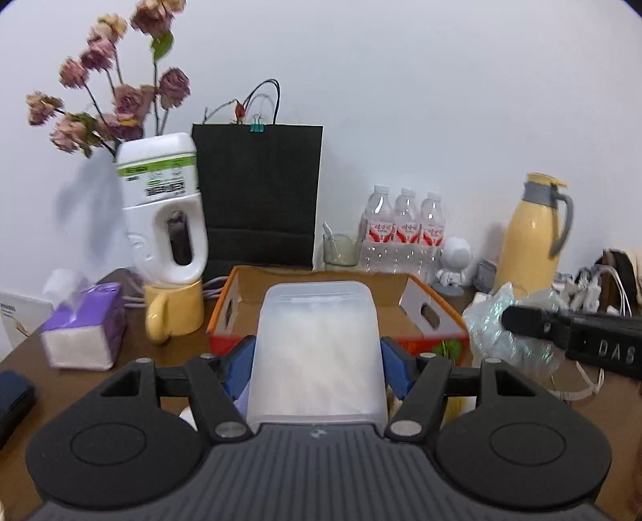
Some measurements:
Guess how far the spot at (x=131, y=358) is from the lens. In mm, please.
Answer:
333
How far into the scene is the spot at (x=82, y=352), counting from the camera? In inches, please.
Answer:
10.9
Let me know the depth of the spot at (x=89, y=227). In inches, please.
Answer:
24.1
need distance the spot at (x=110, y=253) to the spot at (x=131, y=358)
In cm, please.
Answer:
44.9
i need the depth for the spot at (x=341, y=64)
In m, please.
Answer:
0.541
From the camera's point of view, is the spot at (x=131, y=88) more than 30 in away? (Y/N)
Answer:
N
